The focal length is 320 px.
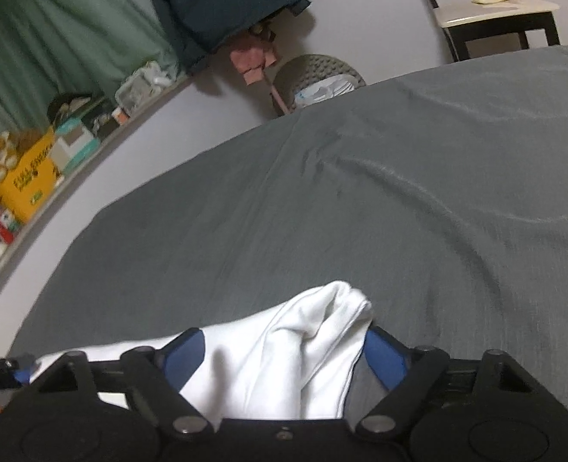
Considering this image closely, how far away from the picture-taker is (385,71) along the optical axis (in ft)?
4.567

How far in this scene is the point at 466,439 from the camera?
4.5 centimetres

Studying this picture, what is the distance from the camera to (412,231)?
0.576ft

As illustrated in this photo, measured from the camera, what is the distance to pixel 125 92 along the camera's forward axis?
1221 millimetres

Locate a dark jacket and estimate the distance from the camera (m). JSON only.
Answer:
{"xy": [219, 1], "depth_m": 0.986}

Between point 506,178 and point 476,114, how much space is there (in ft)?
0.284

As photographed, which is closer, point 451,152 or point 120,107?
point 451,152

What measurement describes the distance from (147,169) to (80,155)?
0.321 meters

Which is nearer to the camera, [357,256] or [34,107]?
[357,256]

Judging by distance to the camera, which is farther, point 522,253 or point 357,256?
point 357,256

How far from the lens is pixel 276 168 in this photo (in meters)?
0.337

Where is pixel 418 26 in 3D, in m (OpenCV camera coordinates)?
(0.608, -0.954, 1.173)

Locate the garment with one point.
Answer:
[301,346]

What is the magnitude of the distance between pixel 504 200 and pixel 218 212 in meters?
0.269

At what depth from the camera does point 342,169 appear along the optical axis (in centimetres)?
26.4

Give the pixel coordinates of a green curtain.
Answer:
(29,44)

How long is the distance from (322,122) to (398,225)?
215 mm

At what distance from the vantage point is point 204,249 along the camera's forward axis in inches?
11.72

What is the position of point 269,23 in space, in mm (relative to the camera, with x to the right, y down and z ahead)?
(-67, -977, 1288)

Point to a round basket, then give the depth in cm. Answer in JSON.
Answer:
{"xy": [318, 77], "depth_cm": 145.4}

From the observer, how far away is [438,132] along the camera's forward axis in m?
0.226
